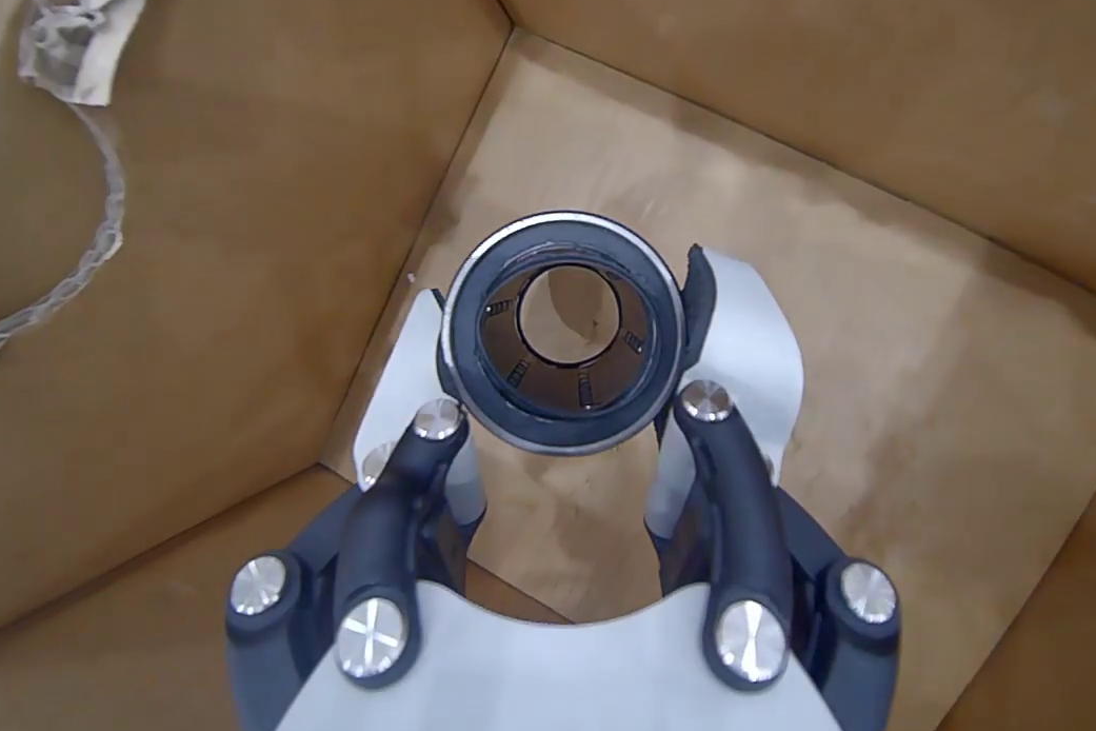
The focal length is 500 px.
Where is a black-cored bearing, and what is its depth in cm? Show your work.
Position in the image: (538, 403)
Endpoints: (548, 453), (578, 212)
Apparent size = sqrt((578 - 548)**2 + (453 - 212)**2) = 243 px
Actual size ~ 4.8 cm
Distance = focal length * actual size / apparent size = 500 * 4.8 / 243 = 9.9 cm
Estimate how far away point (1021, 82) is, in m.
0.087
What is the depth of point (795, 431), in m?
0.196
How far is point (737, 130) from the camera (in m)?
0.194
